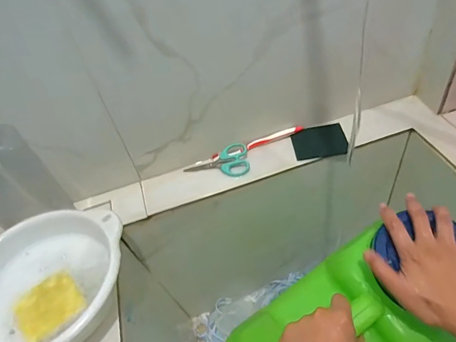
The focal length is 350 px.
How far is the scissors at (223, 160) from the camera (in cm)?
65.4
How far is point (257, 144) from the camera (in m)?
0.678
